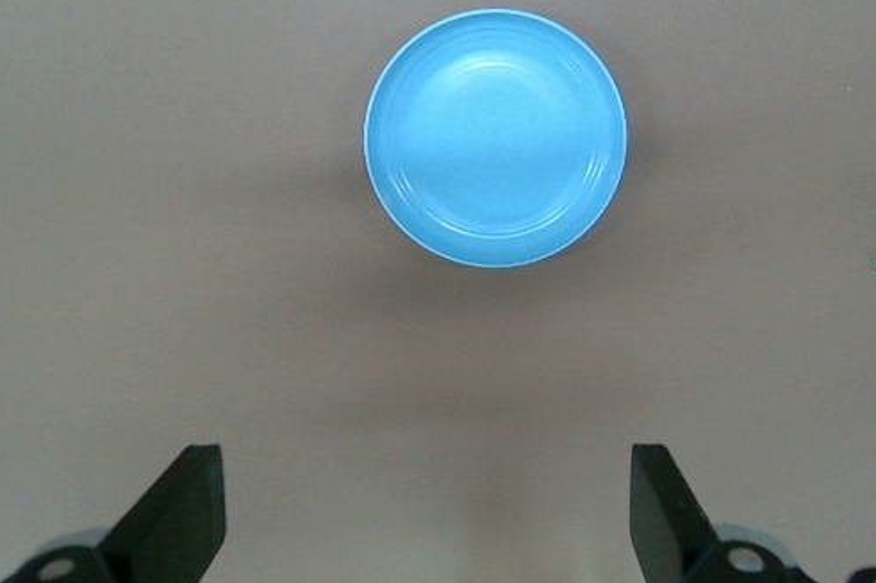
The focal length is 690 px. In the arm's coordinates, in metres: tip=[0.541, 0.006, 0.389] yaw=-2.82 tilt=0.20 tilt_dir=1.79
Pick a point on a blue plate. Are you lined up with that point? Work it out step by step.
Blue plate: at (496, 118)
Where the gripper would land: (468, 136)
Gap right in the picture: about 0.022 m
Gap up in the picture: about 0.014 m
Picture right, in the arm's axes = (cos(yaw), sin(yaw)) = (cos(-2.82), sin(-2.82)) = (-0.949, -0.316)
Picture up, in the arm's axes = (-sin(yaw), cos(yaw)) = (0.316, -0.949)
Move = gap right * picture right + gap up * picture up = 0.022 * (-0.949, -0.316) + 0.014 * (0.316, -0.949) = (-0.016, -0.020) m
Goal = tip + move = (0.541, 0.006) + (-0.016, -0.020) = (0.525, -0.014) m
Distance to move = sqrt((-0.016)^2 + (-0.020)^2) = 0.026 m
Lined up (within 0.02 m)? 0.026 >= 0.02, so no
